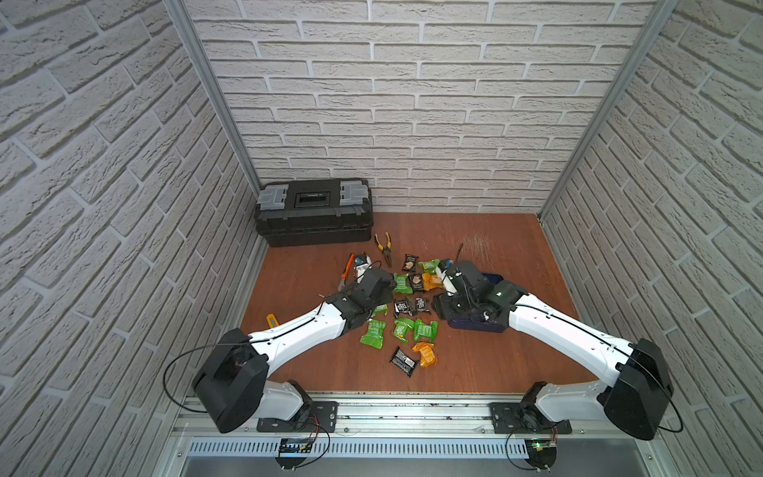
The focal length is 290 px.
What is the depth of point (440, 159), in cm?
107.3
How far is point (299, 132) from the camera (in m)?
0.989
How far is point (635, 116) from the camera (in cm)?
80.3
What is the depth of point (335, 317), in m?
0.571
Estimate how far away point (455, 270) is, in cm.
63.0
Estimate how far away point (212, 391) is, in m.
0.435
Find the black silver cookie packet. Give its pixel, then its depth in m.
(399, 307), 0.936 m
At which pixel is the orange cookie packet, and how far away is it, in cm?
(427, 351), 85.5 cm
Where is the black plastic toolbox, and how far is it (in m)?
(306, 212), 0.994 m
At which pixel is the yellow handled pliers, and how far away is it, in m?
(389, 243), 1.116 m
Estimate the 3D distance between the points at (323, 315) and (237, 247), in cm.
64.0
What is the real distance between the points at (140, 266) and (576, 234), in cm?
129.9
